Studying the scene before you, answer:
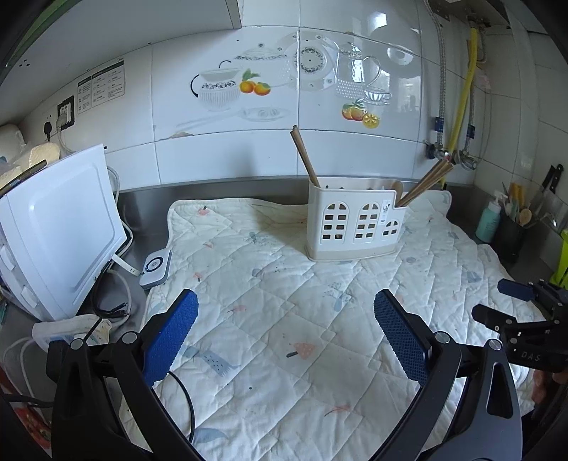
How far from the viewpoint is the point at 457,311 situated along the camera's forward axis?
0.880 feet

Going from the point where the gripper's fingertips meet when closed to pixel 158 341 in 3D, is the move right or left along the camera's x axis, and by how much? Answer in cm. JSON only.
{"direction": "left", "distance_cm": 4.9}

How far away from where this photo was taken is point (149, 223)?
19.15 inches

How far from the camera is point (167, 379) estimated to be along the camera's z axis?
18.8cm

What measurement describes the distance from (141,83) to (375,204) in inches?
22.01

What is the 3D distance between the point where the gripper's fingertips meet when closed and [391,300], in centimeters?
6.3

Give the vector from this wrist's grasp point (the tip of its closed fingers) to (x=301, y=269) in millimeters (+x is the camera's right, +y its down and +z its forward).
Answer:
(27, 37, 252)

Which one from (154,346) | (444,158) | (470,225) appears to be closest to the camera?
(154,346)

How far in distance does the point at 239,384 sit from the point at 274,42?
58.8cm

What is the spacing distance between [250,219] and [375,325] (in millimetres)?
341

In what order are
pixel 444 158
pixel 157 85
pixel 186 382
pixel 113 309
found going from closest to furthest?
pixel 186 382, pixel 113 309, pixel 157 85, pixel 444 158

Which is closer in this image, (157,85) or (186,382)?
(186,382)

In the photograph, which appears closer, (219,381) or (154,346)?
(154,346)

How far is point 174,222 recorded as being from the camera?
1.523ft

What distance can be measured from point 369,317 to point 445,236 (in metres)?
0.380

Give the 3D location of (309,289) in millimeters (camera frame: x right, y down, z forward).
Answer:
(37, 95, 339)

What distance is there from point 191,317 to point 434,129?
25.79 inches

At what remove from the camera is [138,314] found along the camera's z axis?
0.914 feet

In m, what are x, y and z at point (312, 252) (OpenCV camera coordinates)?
(0.049, 0.042, 0.401)

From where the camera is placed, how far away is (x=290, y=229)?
498 mm

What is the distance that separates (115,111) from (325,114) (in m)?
0.503

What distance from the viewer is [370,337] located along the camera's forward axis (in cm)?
25.5

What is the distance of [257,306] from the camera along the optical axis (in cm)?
30.6

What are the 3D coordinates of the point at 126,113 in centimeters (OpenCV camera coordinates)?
(-37.5, -27.2, 35.6)

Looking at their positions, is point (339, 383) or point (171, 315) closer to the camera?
point (171, 315)

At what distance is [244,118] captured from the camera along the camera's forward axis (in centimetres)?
41.9

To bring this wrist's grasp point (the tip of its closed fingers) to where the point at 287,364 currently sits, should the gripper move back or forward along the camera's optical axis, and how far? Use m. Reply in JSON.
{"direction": "forward", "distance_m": 0.096}
